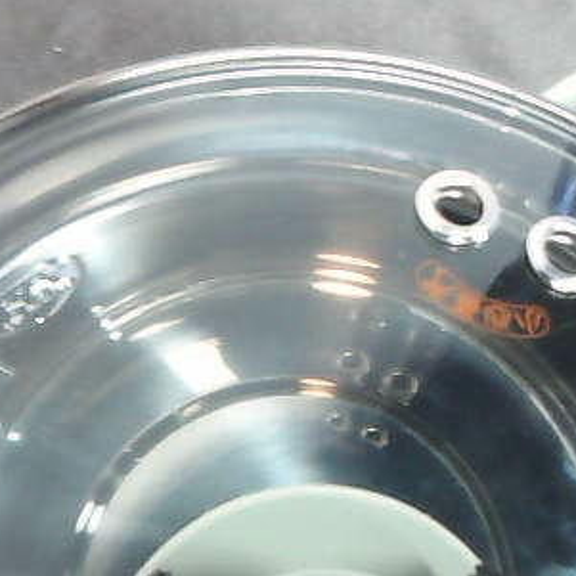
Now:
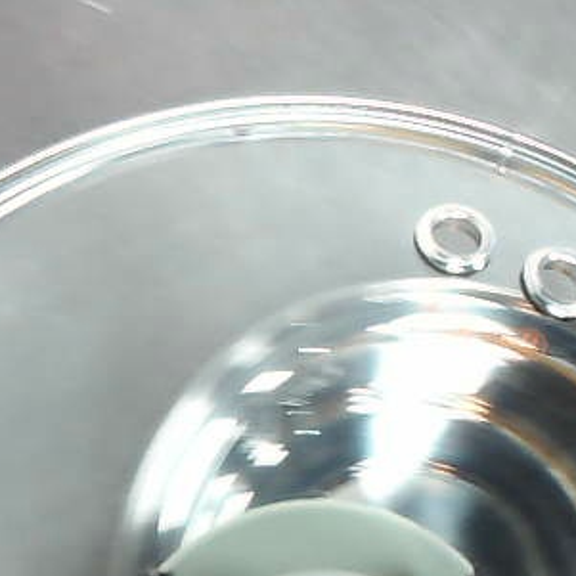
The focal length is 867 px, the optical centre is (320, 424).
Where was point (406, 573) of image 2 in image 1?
moved
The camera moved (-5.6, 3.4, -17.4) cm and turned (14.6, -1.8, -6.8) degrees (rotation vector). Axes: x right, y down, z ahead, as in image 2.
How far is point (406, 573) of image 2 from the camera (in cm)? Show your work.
Match in image 1: it moved, so can't triangulate
Depth: about 12.3 cm
